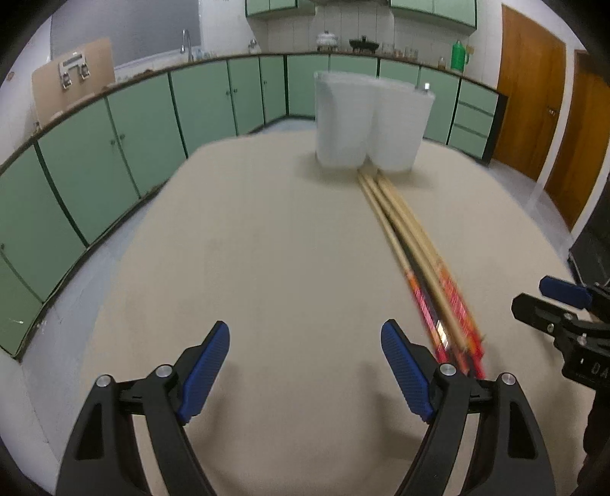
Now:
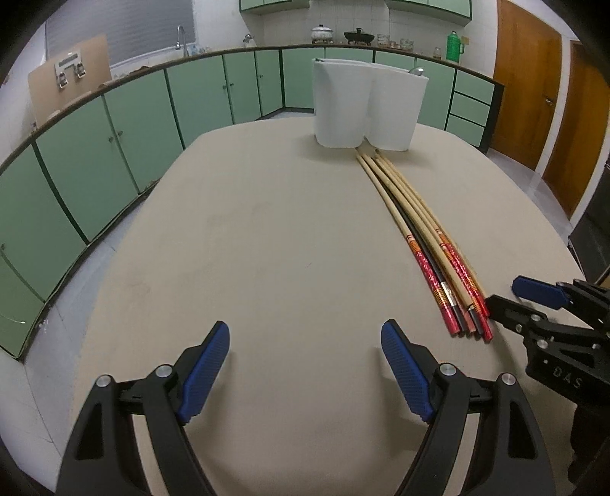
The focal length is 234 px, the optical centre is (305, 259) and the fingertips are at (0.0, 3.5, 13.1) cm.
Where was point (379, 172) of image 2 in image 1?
[380, 196]
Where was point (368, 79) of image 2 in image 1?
[371, 98]
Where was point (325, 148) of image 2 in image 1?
[326, 168]
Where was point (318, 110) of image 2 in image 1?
[320, 128]
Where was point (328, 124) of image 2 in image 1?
[330, 143]
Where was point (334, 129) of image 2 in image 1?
[336, 148]
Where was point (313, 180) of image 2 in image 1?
[312, 204]
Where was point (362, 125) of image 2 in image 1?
[365, 144]
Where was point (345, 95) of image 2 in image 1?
[347, 114]
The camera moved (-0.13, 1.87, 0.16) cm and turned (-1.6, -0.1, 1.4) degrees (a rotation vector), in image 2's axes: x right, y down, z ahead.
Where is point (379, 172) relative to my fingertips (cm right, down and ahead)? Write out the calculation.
Same point in image 1: (380, 196)
Lens distortion: too large to triangulate
Depth by eye: about 23.5 cm
Right of the camera: about 8.2 cm
Down from the camera: about -9.5 cm
From the fingertips = (right, down, depth) - fingertips = (8.2, -9.5, 23.5) - (0.0, 3.5, 13.1) = (8.2, -13.0, 10.4) cm
Is that point where the fingertips would close? no
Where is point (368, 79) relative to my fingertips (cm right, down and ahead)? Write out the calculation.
Same point in image 1: (371, 98)
Lens distortion: too large to triangulate
Depth by eye: about 20.8 cm
Right of the camera: about 7.4 cm
Down from the camera: about -21.2 cm
From the fingertips = (right, down, depth) - fingertips = (7.4, -21.2, 20.8) - (0.0, 3.5, 13.1) = (7.4, -24.7, 7.7) cm
Is that point where the fingertips would close? no
